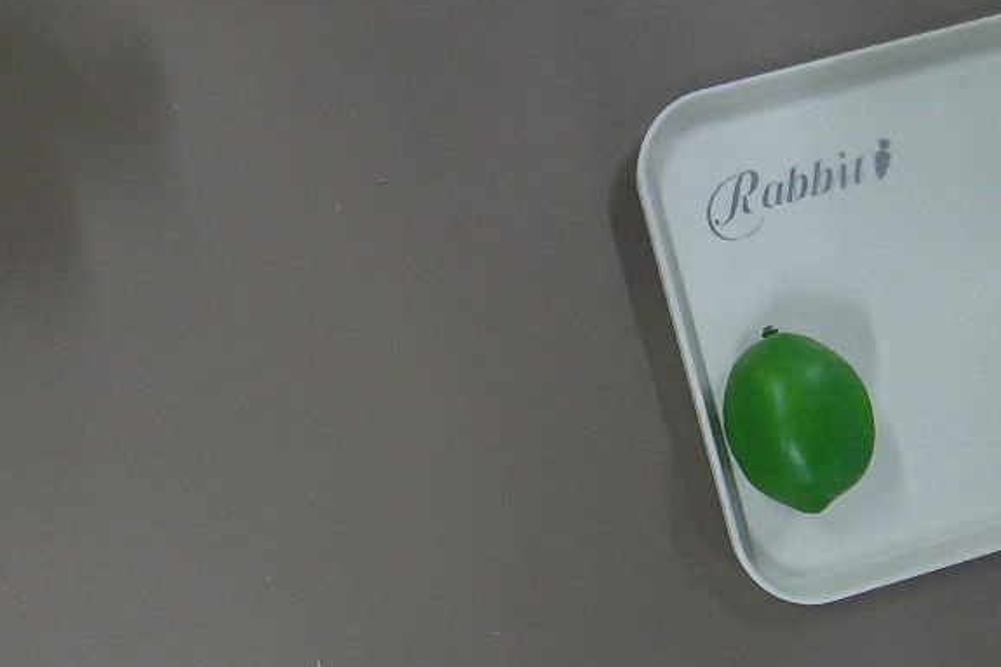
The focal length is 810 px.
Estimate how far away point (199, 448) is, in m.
0.337
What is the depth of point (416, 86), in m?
0.342
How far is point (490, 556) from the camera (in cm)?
34.4
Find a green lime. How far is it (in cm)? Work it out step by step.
Location: (798, 410)
Endpoints: (734, 362), (859, 478)
Apparent size = sqrt((859 - 734)**2 + (478 - 362)**2) = 171 px
Real size ~ 6.4 cm
Depth = focal length * real size / apparent size = 810 * 6.4 / 171 = 30.3 cm
